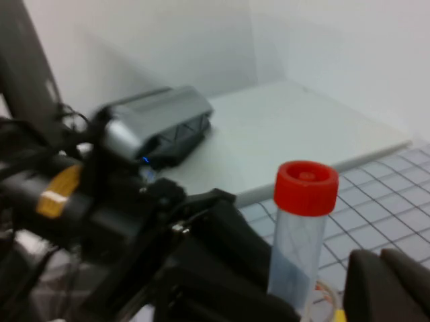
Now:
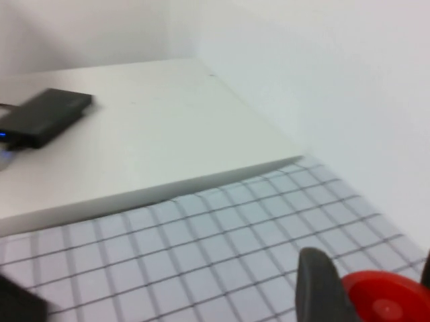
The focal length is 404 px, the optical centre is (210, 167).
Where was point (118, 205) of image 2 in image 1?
[250, 200]
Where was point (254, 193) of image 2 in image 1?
[370, 175]
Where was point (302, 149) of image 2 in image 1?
[409, 135]
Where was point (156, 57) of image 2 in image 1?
[251, 85]
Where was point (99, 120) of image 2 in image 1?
[217, 139]
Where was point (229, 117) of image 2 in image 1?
[331, 120]
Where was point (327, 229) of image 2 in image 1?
out of view
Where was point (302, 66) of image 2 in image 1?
[396, 60]
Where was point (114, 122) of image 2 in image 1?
[230, 139]
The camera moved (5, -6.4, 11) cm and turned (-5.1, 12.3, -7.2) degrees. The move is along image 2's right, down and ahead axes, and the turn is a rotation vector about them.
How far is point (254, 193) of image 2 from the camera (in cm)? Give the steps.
Match in image 1: (370, 175)
Lens distortion: small
With the camera's turn undone = (370, 175) rotated by (5.1, -12.3, 7.2) degrees = (276, 153)
Shift in y = 153 - 193 = -40 px
Pixels from centre = 153 - 167 = -14 px
Depth = (focal length * move down - pixels from centre * move ahead) / shift = (404 * (-6.4) - (-14) * 11) / (-40) = (-2585.6 - (-154)) / (-40) = -2431.6 / (-40) = 60.8 cm
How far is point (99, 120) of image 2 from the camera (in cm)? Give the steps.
Match in image 1: (217, 139)
Lens distortion: small
With the camera's turn undone = (217, 139) rotated by (5.1, -12.3, 7.2) degrees = (135, 97)
Shift in x = 135 - 99 = 36 px
Pixels from centre = 135 - 210 = -75 px
Depth = (focal length * move right - pixels from centre * move ahead) / shift = (404 * 5 - (-75) * 11) / 36 = (2020 - (-825)) / 36 = 2845 / 36 = 79.0 cm
